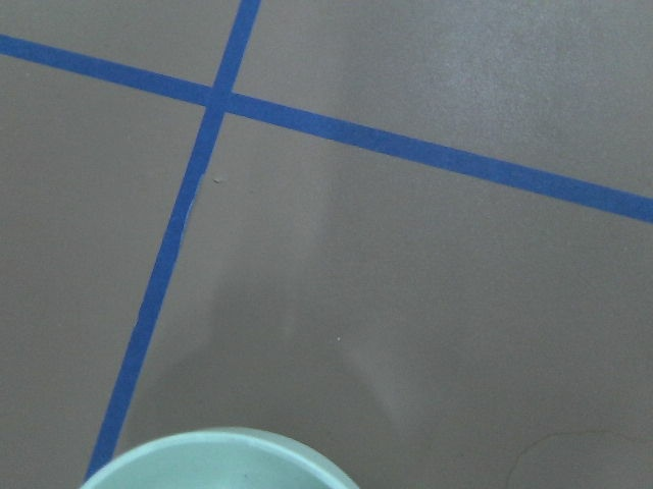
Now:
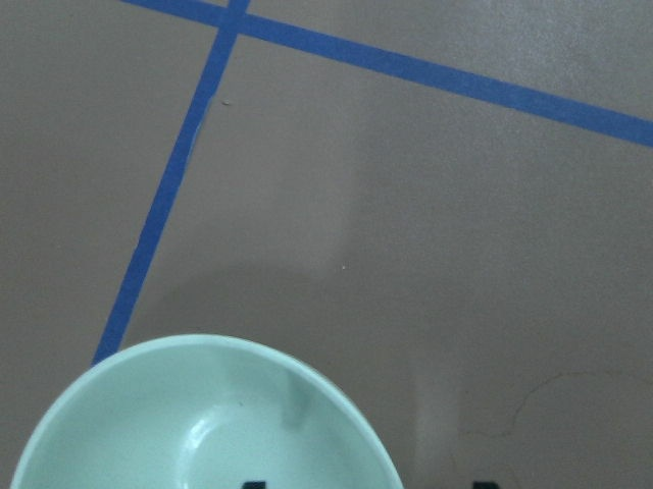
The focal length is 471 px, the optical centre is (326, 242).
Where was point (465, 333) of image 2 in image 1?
[458, 398]
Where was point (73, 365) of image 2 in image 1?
[79, 442]
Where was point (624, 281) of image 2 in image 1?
[604, 344]
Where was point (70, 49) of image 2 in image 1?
[61, 129]
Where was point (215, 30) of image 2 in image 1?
[203, 109]
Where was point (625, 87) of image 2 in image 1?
[596, 158]
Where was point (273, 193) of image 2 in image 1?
[268, 267]
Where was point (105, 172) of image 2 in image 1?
[101, 251]
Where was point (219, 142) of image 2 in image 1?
[212, 218]
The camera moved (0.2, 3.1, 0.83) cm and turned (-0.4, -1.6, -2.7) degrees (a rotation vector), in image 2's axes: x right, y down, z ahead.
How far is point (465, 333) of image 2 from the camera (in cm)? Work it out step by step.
In image 1: (458, 398)
Lens distortion: small
With the camera's turn undone = (458, 398) rotated by (0.4, 1.6, 2.7) degrees = (464, 402)
Shift in y = 402 - 333 = 69 px
Pixels from centre = 402 - 242 = 160 px
Depth = (focal length · move down - pixels from centre · move ahead) / shift = (471 · 3.1 - 160 · 0.83) / 69 = (1460.1 - 132.8) / 69 = 1327.3 / 69 = 19.2 cm
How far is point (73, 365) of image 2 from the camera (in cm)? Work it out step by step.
In image 1: (79, 442)
Lens distortion: small
With the camera's turn undone = (79, 442) rotated by (0.4, 1.6, 2.7) degrees = (87, 424)
Shift in y = 424 - 365 = 59 px
Pixels from centre = 424 - 242 = 182 px
Depth = (focal length · move down - pixels from centre · move ahead) / shift = (471 · 3.1 - 182 · 0.83) / 59 = (1460.1 - 151.06) / 59 = 1309.04 / 59 = 22.2 cm
